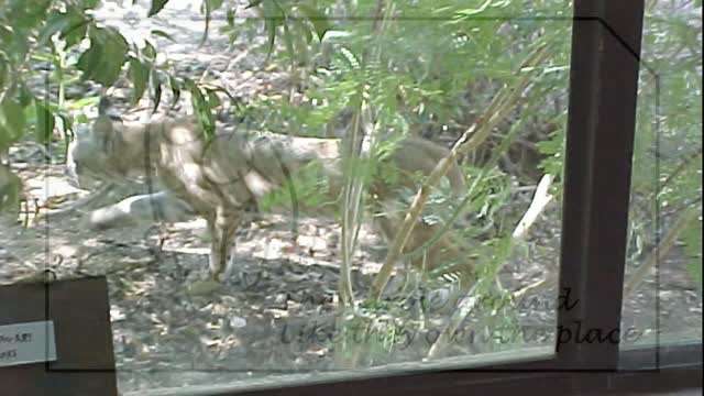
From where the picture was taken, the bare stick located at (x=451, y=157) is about 11.5 ft away.
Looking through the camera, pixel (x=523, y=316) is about 11.8 ft away.
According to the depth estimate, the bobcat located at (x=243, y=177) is 11.3 ft from the camera.
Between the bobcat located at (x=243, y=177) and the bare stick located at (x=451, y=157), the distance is 1.3 ft.
